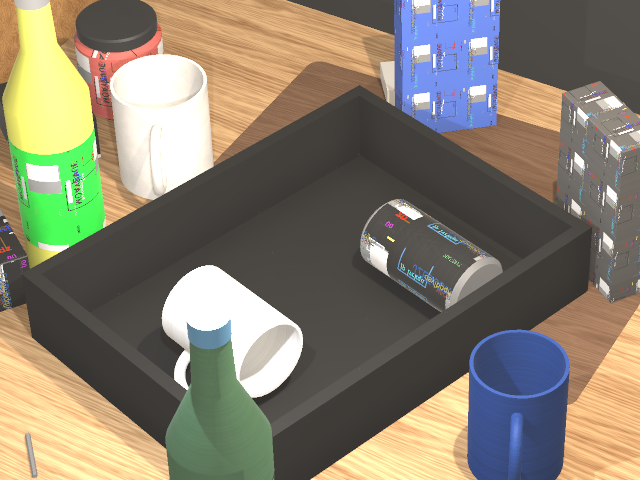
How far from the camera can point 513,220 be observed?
6.061 ft

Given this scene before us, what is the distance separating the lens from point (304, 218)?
1919 millimetres

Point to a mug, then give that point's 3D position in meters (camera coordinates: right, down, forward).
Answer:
(515, 421), at (0.152, 0.141, 1.576)

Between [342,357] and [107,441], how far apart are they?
0.718ft

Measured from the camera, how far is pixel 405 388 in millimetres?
1698

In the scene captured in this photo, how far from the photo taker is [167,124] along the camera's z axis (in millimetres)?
1894

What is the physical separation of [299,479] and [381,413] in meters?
0.093

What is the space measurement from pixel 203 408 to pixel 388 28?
1140 millimetres

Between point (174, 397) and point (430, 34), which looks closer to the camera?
point (174, 397)

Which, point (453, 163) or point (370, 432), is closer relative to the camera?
point (370, 432)

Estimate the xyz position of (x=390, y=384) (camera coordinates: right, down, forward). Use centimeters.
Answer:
(5.8, 11.9, 167.9)

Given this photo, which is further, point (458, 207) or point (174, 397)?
point (458, 207)

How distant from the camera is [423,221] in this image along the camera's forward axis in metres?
1.807

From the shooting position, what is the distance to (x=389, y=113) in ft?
6.305

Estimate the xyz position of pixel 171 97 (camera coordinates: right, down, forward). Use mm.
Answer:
(-145, -139, 1981)

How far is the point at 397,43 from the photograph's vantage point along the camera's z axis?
1.968 metres

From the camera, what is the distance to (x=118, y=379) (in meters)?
1.705

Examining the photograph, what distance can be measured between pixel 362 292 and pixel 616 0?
1.966 feet
